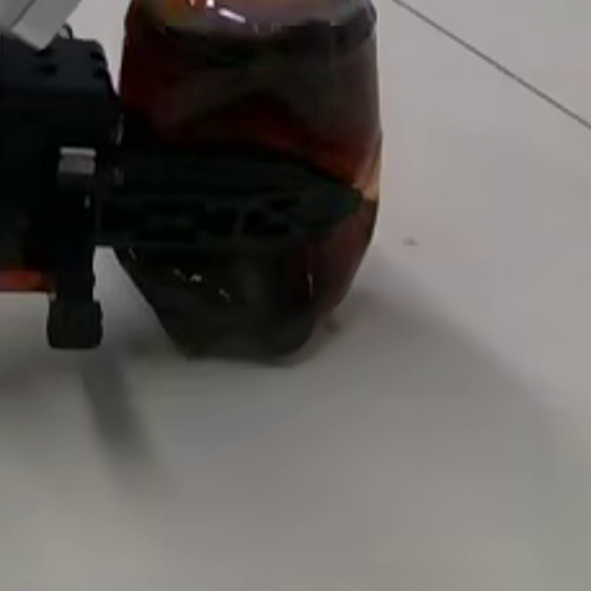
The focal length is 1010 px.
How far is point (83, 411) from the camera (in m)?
0.27
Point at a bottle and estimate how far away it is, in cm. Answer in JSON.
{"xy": [249, 21], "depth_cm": 24.1}
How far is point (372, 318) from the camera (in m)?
0.30
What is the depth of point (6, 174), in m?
0.24
